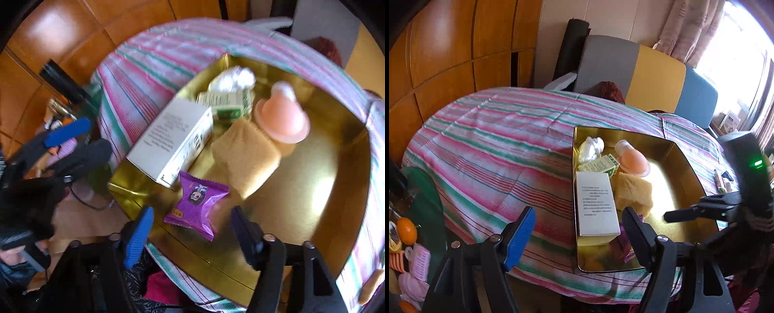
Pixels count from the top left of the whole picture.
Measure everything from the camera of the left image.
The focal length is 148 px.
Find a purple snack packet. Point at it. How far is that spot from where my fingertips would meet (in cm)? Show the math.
Where the fingertips would meet: pixel (192, 208), depth ≈ 12.9 cm
Purple snack packet: pixel (198, 206), depth ≈ 13.0 cm
Forward = object depth - fingertip depth = 13.0 - 12.9 = 0.1 cm
Right of the fingertips ≈ 0.5 cm
Down from the fingertips ≈ -0.2 cm
Straight-line distance = √(forward² + right² + down²) = √(0.1² + 0.5² + (-0.2)²) = 0.5 cm
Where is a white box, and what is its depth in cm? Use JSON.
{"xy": [168, 142], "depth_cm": 14.0}
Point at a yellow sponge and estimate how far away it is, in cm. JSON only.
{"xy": [248, 154], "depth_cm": 13.2}
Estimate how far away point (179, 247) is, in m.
0.157
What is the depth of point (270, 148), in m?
0.126
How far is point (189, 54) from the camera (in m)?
0.289
